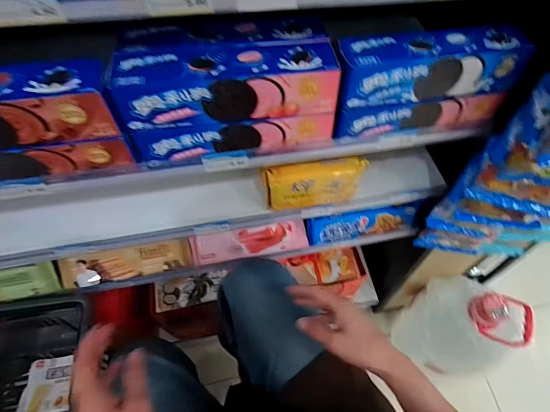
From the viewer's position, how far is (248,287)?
54.2cm

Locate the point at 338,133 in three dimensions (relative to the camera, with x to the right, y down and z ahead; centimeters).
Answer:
(7.5, -8.5, 40.0)

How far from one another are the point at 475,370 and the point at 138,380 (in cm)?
73.1

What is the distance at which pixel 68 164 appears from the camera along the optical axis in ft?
1.22

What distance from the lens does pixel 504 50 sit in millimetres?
345

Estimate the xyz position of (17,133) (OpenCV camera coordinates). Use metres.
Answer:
(-0.229, -0.066, 0.331)

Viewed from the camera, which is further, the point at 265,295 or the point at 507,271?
the point at 507,271

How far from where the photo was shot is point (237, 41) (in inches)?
13.67

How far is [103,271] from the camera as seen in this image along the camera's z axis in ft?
2.07

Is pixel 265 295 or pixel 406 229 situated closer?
pixel 265 295

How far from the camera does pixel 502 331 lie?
0.73 metres

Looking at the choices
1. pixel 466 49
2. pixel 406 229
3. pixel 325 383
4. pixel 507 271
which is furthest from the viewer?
pixel 507 271

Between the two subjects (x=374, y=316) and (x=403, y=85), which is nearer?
(x=403, y=85)

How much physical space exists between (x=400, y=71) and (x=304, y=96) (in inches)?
3.96

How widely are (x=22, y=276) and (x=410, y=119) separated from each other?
25.51 inches

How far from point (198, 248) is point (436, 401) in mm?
435

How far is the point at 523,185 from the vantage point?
42.9 centimetres

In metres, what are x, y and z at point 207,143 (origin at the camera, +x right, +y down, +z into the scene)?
(-0.072, -0.068, 0.381)

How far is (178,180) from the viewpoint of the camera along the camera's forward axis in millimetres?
586

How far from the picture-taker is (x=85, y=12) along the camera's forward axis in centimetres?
27.9

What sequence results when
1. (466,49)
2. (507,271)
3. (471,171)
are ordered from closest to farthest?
(466,49) → (471,171) → (507,271)

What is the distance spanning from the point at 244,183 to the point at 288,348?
27.0cm

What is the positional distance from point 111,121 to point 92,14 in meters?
0.09
